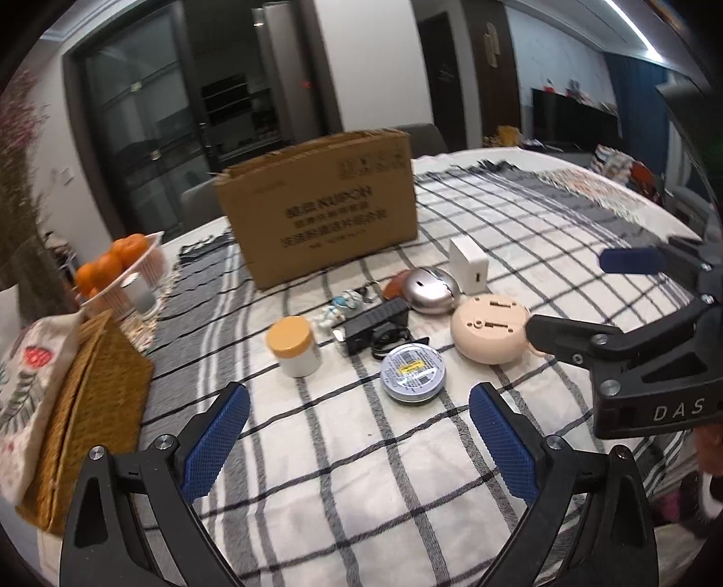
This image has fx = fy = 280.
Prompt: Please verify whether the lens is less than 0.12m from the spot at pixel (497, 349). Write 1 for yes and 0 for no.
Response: 0

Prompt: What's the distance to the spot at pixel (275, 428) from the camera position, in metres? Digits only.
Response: 0.199

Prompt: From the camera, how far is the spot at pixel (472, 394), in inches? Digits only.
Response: 4.2

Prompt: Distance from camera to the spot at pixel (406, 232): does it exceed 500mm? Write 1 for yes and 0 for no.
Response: 0

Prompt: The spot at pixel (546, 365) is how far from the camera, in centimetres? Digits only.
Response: 19.1

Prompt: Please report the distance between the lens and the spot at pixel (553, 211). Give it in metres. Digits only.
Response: 0.389

